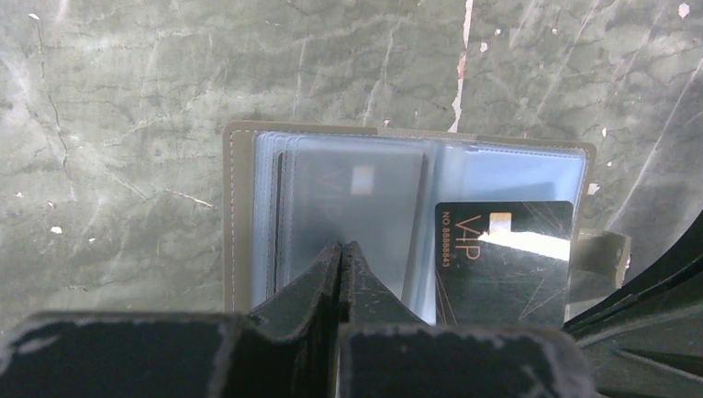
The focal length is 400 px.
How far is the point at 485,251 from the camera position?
165 millimetres

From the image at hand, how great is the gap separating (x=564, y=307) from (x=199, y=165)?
0.161 metres

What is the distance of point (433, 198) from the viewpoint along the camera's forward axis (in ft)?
0.557

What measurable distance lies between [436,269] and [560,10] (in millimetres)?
124

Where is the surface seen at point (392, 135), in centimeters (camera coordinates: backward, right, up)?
(-16.2, 1.7, 2.6)

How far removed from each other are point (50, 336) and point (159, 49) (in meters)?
0.122

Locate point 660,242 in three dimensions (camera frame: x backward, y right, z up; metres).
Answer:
(-0.224, 0.180, -0.025)

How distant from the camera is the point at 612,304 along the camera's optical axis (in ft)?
0.534

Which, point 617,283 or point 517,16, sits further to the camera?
point 617,283

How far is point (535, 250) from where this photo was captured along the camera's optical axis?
16.6 cm

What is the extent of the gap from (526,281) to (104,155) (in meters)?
0.169

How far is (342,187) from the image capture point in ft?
0.526

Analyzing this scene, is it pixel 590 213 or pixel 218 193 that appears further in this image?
pixel 590 213

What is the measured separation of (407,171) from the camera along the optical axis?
0.544ft

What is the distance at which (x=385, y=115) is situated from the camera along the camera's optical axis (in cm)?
15.9

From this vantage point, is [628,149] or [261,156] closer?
[261,156]

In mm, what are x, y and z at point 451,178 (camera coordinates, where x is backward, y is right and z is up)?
(-168, 43, 9)

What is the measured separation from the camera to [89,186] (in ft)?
0.449

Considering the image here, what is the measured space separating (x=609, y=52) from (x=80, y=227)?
0.234 metres

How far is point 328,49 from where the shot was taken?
0.147 m

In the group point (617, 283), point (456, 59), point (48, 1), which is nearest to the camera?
point (48, 1)

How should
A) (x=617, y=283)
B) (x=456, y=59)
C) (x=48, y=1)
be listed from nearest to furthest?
(x=48, y=1)
(x=456, y=59)
(x=617, y=283)

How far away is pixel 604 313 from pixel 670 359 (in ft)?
0.086
